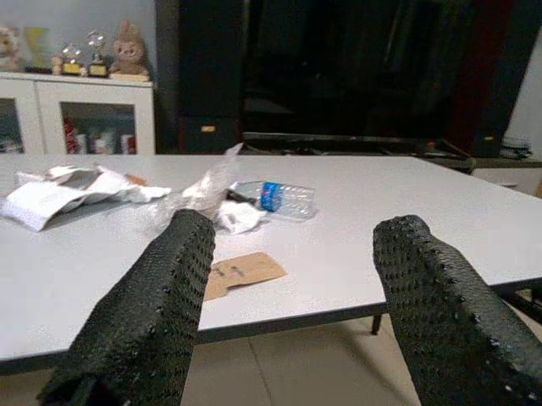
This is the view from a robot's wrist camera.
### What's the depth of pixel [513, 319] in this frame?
5.9 centimeters.

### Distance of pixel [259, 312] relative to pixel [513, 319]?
29.7 centimeters.

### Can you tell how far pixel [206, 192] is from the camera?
48.8 centimeters.

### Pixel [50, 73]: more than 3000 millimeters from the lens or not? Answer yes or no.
No.

